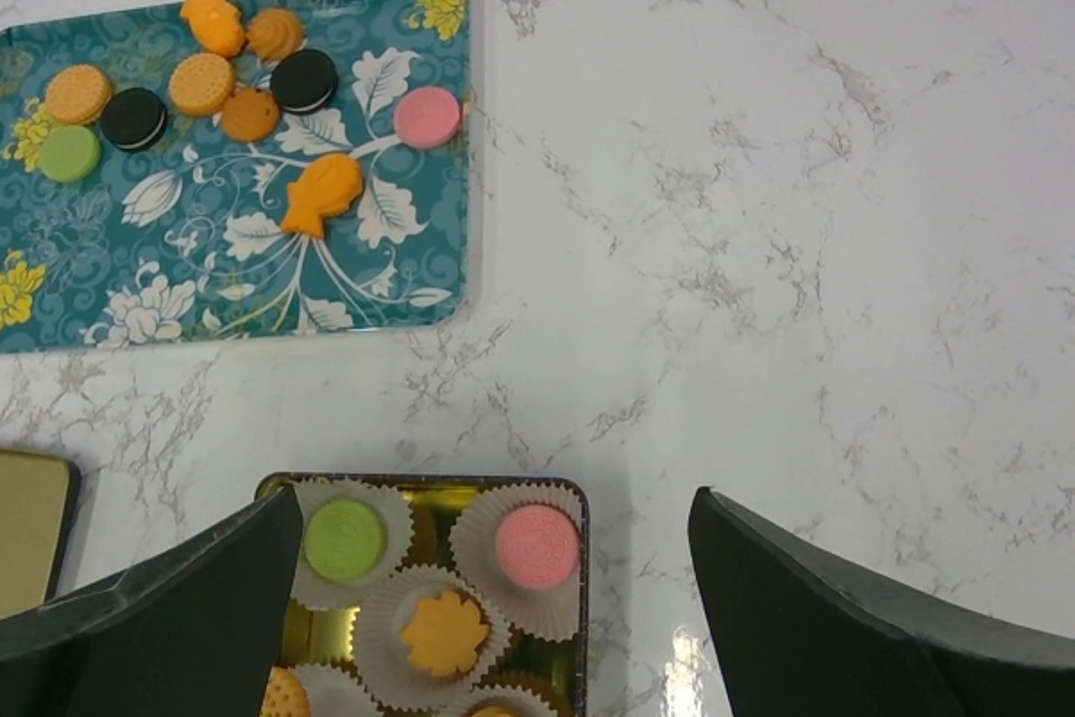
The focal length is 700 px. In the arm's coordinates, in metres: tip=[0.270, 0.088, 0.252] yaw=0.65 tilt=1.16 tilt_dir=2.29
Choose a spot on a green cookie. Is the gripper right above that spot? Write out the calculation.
Green cookie: pixel (346, 540)
Spot straight below the gripper: (569, 573)
Error right in the image: about -0.122 m
Error up in the image: about 0.020 m
Image right, in the arm's axes = (cos(yaw), sin(yaw)) = (cos(0.65), sin(0.65)) = (0.796, 0.605)
Image up, in the arm's axes = (-sin(yaw), cos(yaw)) = (-0.605, 0.796)
Move = error right * image right + error up * image up = -0.122 * (0.796, 0.605) + 0.020 * (-0.605, 0.796) = (-0.109, -0.058) m
New position = tip + move = (0.270, 0.088) + (-0.109, -0.058) = (0.161, 0.030) m
Distance to move = sqrt((-0.109)^2 + (-0.058)^2) = 0.123 m
Lined up (within 0.02 m)? 0.123 >= 0.02, so no
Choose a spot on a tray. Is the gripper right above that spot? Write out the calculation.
Tray: pixel (163, 249)
Spot straight below the gripper: (569, 573)
Error right in the image: about -0.262 m
Error up in the image: about 0.217 m
Image right, in the arm's axes = (cos(yaw), sin(yaw)) = (cos(0.65), sin(0.65)) = (0.796, 0.605)
Image up, in the arm's axes = (-sin(yaw), cos(yaw)) = (-0.605, 0.796)
Move = error right * image right + error up * image up = -0.262 * (0.796, 0.605) + 0.217 * (-0.605, 0.796) = (-0.340, 0.014) m
New position = tip + move = (0.270, 0.088) + (-0.340, 0.014) = (-0.070, 0.102) m
Distance to move = sqrt((-0.340)^2 + 0.014^2) = 0.340 m
Lined up (within 0.02 m)? 0.340 >= 0.02, so no
